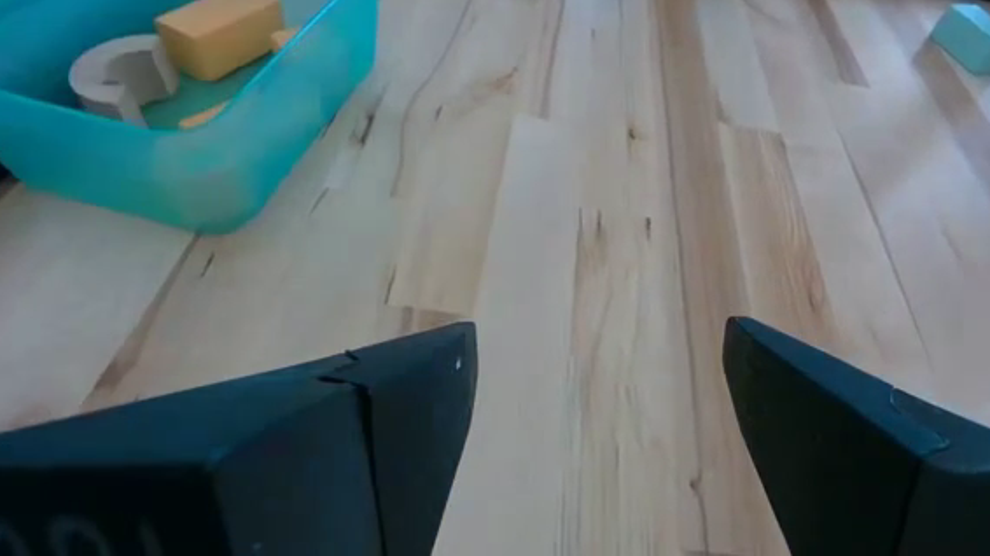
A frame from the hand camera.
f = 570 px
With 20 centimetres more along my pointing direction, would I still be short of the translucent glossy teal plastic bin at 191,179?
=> No.
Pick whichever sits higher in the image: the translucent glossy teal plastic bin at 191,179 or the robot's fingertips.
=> In the image, the translucent glossy teal plastic bin at 191,179 appears higher than the robot's fingertips.
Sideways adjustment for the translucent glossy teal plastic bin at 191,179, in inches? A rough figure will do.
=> Looks like 6 inches left.
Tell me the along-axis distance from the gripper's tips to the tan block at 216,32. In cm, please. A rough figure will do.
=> 24 centimetres along the approach axis.
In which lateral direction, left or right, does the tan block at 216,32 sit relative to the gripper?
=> Left for the tan block at 216,32.
